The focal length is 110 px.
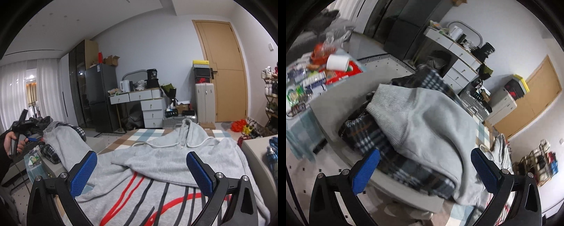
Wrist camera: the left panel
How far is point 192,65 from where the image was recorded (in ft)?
5.376

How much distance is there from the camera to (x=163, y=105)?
169.7 cm

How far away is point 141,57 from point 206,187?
231.5 cm

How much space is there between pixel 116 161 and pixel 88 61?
97.65 inches

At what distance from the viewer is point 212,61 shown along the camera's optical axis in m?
1.450

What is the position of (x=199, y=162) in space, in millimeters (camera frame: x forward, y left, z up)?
(83, -53, -39)

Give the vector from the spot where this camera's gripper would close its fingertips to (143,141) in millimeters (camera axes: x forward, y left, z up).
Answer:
(459, -8, -82)

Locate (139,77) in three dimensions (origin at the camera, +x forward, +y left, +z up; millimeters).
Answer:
(2025, 61, 864)

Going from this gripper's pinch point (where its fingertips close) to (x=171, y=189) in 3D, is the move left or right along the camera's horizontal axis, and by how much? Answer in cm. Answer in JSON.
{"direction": "right", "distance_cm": 8.4}

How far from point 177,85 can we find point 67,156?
78.27 inches

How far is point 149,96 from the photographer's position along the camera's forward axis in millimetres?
1678

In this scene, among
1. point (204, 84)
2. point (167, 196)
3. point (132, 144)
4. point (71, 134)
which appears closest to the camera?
point (167, 196)

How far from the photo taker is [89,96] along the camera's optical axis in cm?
210.3

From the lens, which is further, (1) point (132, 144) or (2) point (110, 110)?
(2) point (110, 110)

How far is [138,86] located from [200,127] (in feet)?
4.800

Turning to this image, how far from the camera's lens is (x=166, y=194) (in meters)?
0.239

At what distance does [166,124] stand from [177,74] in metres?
1.049

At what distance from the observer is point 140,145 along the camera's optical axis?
0.545 m

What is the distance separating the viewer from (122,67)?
2157mm

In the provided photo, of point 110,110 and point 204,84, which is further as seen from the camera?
point 110,110

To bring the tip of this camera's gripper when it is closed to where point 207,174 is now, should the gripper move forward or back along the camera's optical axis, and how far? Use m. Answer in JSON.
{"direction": "back", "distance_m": 0.063}

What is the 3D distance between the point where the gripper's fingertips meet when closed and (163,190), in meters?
0.216

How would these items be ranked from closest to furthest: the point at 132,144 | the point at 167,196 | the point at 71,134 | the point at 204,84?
the point at 167,196
the point at 71,134
the point at 132,144
the point at 204,84

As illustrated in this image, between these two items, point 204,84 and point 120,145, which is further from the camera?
point 204,84

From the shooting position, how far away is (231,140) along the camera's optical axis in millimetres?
334

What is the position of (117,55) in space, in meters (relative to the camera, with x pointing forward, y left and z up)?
(2.098, 0.557, 1.502)

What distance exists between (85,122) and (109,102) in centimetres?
105.6
